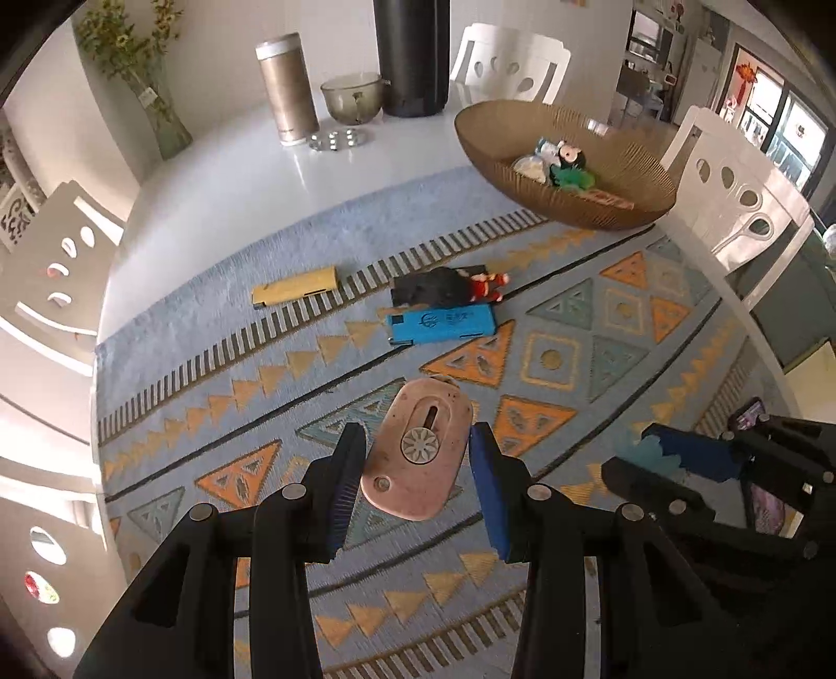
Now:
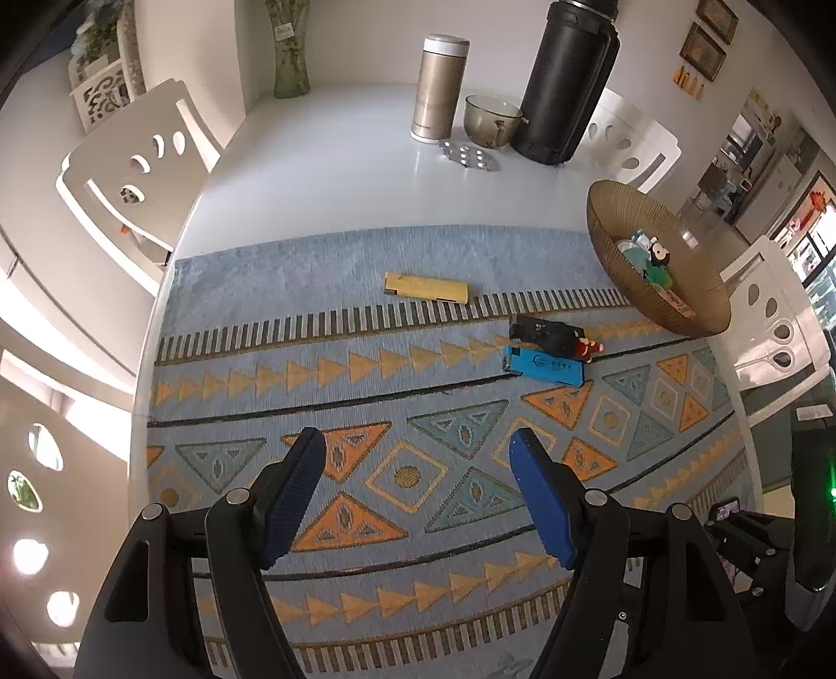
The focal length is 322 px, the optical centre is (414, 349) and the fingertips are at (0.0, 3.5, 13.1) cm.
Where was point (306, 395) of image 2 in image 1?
[205, 435]
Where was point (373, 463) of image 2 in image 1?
[273, 486]
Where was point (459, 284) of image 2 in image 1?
[325, 270]
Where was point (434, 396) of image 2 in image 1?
[319, 399]
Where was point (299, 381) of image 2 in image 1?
[197, 424]
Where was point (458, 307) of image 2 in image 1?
[330, 295]
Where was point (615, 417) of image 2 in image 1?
[557, 354]
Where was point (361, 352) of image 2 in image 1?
[243, 377]
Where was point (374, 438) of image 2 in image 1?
[268, 461]
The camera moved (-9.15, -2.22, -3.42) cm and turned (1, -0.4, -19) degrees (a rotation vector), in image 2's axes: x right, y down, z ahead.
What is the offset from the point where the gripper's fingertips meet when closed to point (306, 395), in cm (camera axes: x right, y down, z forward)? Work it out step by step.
In image 1: (205, 435)
Lens distortion: too large to triangulate
Estimated depth ≈ 24.2 cm
Right of the camera ≈ -8.5 cm
Down from the camera ≈ 3.7 cm
Offset = (right, down, depth) - fingertips = (-8.5, 3.7, 24.2) - (0.0, 3.5, 13.1) = (-8.5, 0.2, 11.1) cm
Between the fingers? no
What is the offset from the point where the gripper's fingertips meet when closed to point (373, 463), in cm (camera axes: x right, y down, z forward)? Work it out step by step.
In image 1: (273, 486)
Lens distortion: too large to triangulate
Estimated depth ≈ 22.5 cm
Right of the camera ≈ -3.0 cm
Down from the camera ≈ 8.4 cm
Offset = (right, down, depth) - fingertips = (-3.0, 8.4, 22.5) - (0.0, 3.5, 13.1) = (-3.0, 4.9, 9.4) cm
Between the fingers? no
